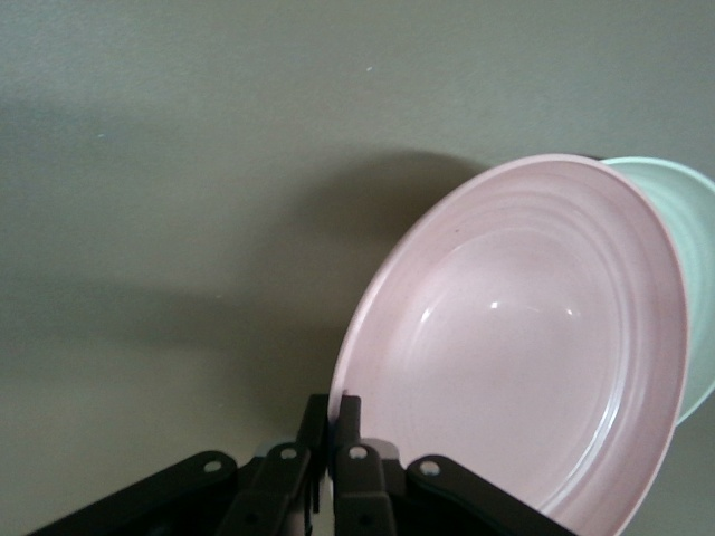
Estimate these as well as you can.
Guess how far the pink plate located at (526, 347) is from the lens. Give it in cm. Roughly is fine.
~23 centimetres

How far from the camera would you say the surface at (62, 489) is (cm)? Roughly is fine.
~26 centimetres

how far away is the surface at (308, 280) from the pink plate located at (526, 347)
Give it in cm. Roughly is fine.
~12 centimetres

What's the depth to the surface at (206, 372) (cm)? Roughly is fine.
~25 centimetres

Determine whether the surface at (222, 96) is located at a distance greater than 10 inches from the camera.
no

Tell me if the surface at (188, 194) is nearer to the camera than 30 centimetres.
yes

